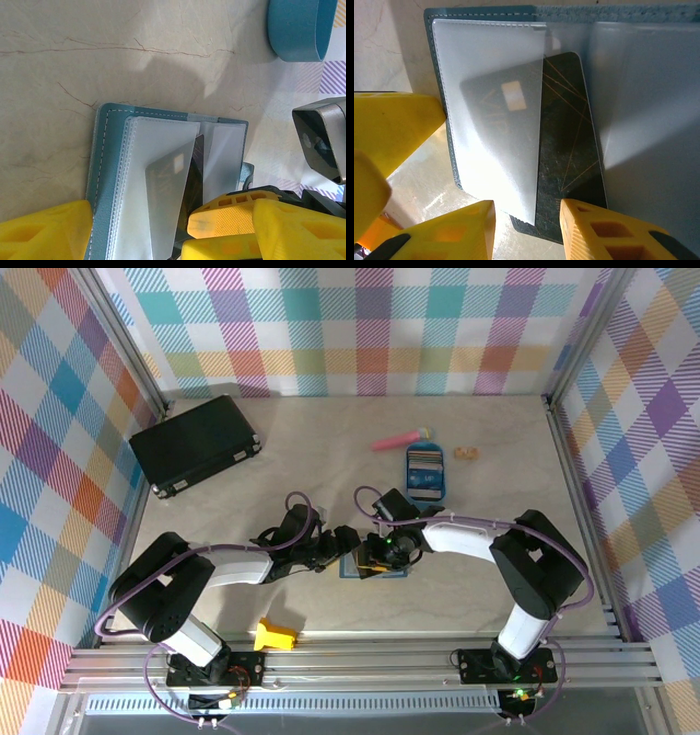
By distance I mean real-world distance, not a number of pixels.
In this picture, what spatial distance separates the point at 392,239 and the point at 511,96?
61 millimetres

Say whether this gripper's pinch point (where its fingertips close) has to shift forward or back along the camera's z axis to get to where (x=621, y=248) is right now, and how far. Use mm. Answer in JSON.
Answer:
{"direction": "back", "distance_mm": 35}

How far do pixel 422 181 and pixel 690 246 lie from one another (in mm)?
174

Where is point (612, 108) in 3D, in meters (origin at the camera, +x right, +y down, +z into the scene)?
(0.028, -0.007, 0.068)

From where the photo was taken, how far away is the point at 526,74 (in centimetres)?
7.7

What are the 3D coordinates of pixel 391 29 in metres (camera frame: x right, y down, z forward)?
(-0.077, -0.058, 0.121)

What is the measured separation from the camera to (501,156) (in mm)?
102

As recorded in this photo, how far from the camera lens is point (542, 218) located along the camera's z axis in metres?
0.107

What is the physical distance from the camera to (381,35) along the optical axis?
0.128 m

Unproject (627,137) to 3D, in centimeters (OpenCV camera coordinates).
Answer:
(3.4, 0.2, 7.0)

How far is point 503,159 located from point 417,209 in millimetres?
150

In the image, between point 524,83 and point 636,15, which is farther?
point 524,83

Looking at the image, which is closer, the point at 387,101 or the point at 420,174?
the point at 387,101

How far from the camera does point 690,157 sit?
0.210 feet

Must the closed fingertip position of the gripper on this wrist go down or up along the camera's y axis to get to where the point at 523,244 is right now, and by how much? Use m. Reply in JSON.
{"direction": "down", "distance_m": 0.036}

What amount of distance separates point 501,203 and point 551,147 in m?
0.055

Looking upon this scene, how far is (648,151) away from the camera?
0.226ft

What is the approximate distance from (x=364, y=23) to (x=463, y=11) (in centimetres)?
9.2

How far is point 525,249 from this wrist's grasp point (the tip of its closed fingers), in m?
0.056

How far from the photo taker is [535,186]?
0.099m

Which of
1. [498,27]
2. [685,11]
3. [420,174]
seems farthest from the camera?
[420,174]

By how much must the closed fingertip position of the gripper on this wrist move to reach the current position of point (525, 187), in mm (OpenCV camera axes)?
(-1, -7, 10)

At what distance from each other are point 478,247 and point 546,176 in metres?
0.040

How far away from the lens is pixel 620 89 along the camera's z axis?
0.211 ft

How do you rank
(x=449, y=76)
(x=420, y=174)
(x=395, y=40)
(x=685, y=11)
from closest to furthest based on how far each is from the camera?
(x=685, y=11)
(x=449, y=76)
(x=395, y=40)
(x=420, y=174)

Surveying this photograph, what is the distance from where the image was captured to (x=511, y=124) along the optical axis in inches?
3.57

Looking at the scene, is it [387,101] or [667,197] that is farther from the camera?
[387,101]
